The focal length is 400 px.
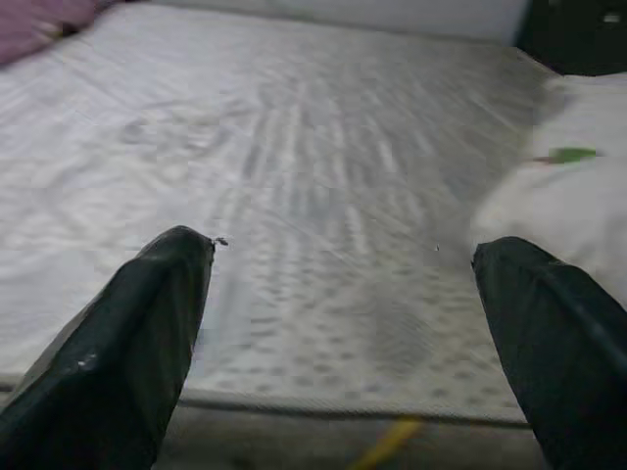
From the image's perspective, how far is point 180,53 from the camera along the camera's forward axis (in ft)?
3.041

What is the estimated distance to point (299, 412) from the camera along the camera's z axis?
11.56 inches

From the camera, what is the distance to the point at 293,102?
0.759 meters

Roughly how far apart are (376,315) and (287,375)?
103mm

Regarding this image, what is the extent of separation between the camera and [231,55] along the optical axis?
3.124 ft

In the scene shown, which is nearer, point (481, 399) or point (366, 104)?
point (481, 399)

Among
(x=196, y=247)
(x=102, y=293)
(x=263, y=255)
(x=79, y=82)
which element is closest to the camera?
(x=102, y=293)

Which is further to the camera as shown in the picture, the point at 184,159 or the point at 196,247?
the point at 184,159

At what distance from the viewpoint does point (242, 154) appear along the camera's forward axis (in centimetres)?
58.1

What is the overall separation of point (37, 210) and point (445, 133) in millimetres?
631

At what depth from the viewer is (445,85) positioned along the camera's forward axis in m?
0.945

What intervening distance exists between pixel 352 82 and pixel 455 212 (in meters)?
0.485

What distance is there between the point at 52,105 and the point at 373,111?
553 millimetres

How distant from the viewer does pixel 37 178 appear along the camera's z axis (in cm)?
48.3

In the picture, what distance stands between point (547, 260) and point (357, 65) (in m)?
1.013

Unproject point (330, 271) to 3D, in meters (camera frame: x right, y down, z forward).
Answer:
(0.019, 0.040, 0.407)

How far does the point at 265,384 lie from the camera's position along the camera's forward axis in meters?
0.304

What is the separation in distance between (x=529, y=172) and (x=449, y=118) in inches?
16.34

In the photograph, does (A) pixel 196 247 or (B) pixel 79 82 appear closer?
(A) pixel 196 247

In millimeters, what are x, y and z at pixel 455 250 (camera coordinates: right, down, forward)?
(165, 21, 459)

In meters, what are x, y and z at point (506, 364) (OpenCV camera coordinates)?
(0.043, 0.029, 0.088)

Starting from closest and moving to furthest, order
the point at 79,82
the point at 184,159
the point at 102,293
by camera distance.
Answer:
the point at 102,293, the point at 184,159, the point at 79,82

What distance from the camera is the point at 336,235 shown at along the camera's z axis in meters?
0.454
